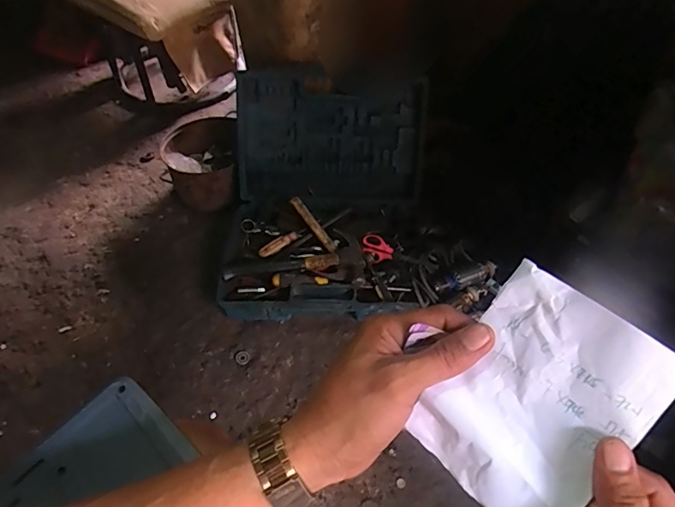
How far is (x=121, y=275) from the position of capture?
1052 millimetres

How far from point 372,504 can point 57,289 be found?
0.747 m

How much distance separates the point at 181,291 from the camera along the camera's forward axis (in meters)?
1.019

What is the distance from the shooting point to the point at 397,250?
3.214ft

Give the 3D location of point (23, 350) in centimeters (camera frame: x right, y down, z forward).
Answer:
(-59.1, 18.3, 89.8)

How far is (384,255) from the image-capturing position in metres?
0.988

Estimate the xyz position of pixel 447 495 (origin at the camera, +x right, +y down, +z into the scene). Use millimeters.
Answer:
(175, 384, 758)

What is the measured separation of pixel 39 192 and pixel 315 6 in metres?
0.786

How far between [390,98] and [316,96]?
0.159 meters

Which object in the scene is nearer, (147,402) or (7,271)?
(147,402)

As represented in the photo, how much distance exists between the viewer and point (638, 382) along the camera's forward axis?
250 mm

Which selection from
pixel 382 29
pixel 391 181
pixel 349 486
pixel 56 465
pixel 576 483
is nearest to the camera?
pixel 576 483

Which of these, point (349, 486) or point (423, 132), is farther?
point (423, 132)

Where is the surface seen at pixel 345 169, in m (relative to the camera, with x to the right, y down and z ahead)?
(0.019, -0.192, 1.086)

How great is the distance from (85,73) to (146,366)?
1101 mm

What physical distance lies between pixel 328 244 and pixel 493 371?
734 mm

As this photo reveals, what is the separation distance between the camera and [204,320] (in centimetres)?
97.5

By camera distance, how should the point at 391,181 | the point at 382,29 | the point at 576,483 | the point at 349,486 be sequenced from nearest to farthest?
1. the point at 576,483
2. the point at 349,486
3. the point at 382,29
4. the point at 391,181

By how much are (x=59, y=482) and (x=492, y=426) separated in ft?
0.997

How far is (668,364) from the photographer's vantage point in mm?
246

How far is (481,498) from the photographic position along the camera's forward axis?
268 mm

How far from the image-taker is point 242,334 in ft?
3.151

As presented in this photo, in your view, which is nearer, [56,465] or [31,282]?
[56,465]
